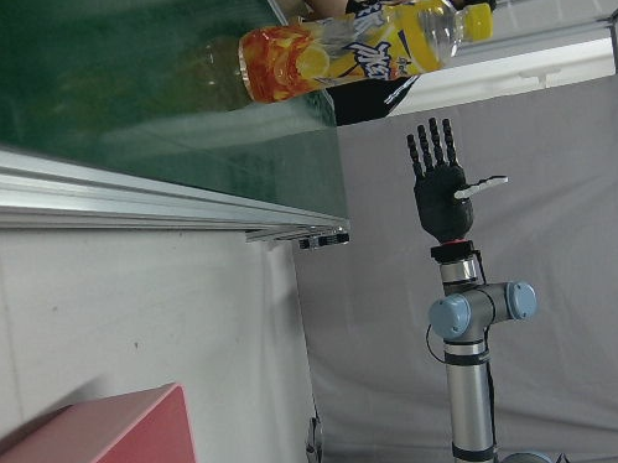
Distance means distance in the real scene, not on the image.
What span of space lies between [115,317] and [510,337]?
1193mm

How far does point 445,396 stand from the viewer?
1572 millimetres

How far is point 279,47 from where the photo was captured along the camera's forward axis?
52.8cm

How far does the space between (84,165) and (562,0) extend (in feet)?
5.344

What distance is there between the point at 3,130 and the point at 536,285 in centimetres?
151.4

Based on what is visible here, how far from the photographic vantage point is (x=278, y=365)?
4.260ft

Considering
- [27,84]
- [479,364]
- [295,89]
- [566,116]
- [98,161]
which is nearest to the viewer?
[27,84]

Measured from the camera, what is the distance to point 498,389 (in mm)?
1539

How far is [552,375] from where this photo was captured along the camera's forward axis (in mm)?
1516

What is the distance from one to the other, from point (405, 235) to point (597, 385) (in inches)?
24.83

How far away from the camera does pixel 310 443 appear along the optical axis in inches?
58.43

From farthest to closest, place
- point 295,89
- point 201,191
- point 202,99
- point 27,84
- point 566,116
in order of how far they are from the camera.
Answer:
point 566,116 > point 295,89 > point 202,99 > point 201,191 > point 27,84

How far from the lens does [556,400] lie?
1.515 meters

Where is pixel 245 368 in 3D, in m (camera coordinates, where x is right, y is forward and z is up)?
(-0.119, 1.067, -0.258)

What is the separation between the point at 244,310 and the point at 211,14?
28.90 inches

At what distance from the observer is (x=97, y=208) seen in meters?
0.240

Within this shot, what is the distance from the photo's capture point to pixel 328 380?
163.5cm

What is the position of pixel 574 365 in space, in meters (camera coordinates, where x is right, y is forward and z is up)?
(0.696, 1.506, -0.353)

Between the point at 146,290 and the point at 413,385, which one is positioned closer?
the point at 146,290

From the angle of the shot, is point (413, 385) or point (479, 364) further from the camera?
point (413, 385)

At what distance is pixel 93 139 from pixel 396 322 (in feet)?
4.611

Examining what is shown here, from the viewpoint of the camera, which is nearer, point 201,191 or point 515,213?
point 201,191

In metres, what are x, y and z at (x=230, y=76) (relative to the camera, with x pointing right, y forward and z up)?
(-0.066, 0.488, 0.132)
